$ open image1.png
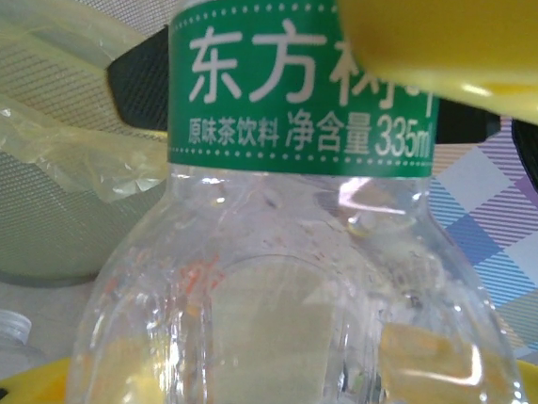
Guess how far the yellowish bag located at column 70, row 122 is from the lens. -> Approximately 18.3 cm
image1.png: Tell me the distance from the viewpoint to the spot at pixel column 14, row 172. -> Approximately 22.5 cm
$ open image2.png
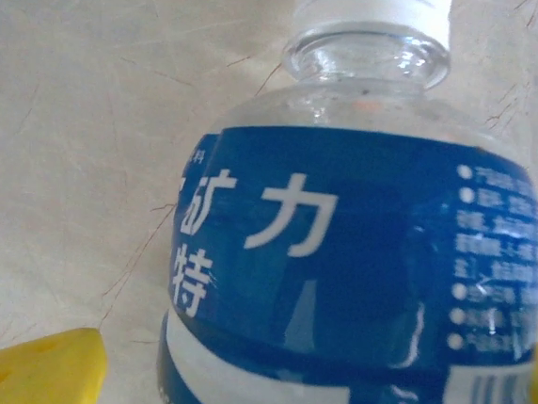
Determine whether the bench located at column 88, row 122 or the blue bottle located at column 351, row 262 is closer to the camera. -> The blue bottle
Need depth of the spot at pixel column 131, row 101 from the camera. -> Approximately 10.7 cm
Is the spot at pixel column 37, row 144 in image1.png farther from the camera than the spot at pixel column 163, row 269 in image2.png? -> Yes
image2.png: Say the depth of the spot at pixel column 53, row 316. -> Approximately 11.7 cm
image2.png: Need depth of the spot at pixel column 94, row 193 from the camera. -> Approximately 11.1 cm
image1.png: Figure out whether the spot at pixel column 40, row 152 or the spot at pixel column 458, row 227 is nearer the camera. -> The spot at pixel column 40, row 152
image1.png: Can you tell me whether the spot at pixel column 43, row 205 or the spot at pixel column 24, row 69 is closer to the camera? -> The spot at pixel column 24, row 69
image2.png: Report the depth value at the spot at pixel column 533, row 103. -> Approximately 9.2 cm
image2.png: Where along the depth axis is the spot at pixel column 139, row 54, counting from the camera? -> Approximately 10.5 cm
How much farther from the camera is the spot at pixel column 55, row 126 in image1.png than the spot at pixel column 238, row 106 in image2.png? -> 8.2 cm
